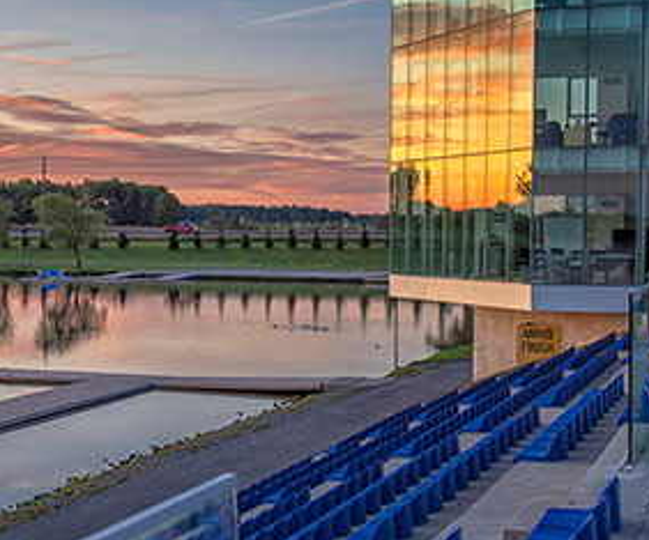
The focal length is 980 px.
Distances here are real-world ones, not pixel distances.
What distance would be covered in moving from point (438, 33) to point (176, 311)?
44.0m

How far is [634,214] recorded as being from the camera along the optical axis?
2748cm

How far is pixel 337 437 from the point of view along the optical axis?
27.8m

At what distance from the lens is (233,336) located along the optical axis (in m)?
56.1

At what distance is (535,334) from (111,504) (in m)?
13.2

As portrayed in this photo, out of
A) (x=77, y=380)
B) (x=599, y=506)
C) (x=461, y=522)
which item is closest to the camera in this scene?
(x=599, y=506)

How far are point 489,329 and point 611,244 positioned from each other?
16.8ft

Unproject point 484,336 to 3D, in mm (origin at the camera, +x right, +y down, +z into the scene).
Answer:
(5102, 2133, 31109)

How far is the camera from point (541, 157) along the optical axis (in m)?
28.3

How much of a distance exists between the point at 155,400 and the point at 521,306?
50.4 ft

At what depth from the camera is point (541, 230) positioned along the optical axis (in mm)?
28322

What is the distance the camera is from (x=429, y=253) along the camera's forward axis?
32808 mm

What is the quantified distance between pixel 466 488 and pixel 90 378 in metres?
30.2

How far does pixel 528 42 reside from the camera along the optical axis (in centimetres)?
2815

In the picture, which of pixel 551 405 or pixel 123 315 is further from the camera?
pixel 123 315

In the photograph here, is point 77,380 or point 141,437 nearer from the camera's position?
point 141,437

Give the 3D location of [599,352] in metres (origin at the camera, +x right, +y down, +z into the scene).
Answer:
(5.97, 1.81, 20.89)

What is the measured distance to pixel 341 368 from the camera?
1724 inches

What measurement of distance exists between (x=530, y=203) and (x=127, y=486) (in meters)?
13.4

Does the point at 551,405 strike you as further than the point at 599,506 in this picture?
Yes

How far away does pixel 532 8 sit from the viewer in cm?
2811

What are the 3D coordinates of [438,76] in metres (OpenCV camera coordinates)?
(3.71, -6.31, 31.72)

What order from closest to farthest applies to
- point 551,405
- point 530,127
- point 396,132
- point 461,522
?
point 461,522
point 551,405
point 530,127
point 396,132
